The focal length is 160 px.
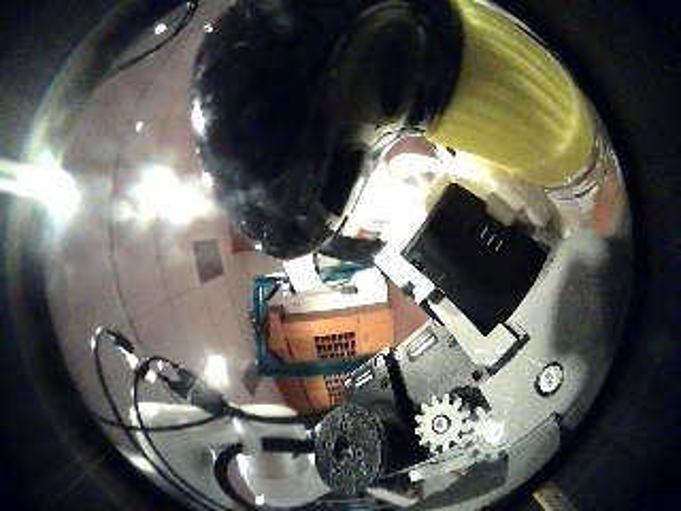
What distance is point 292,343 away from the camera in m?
2.90

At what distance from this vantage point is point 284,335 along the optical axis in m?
2.88

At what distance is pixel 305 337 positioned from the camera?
2.91 meters

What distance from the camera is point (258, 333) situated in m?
0.50

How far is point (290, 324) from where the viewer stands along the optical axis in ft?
9.45

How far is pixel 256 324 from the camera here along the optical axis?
50.2 centimetres
